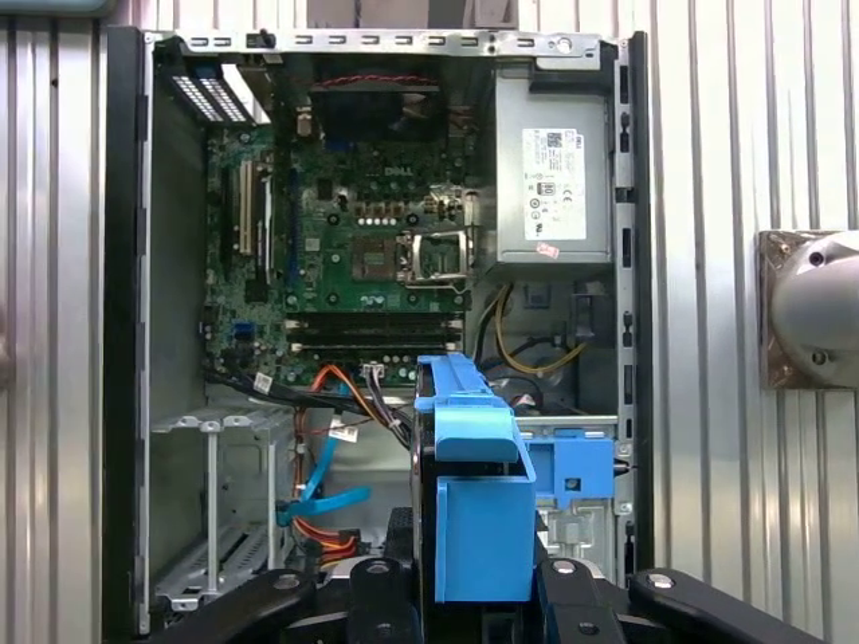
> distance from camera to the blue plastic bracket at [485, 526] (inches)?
About 4 in.
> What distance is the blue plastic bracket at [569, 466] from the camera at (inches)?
About 14 in.
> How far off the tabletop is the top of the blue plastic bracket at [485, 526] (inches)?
About 16 in.
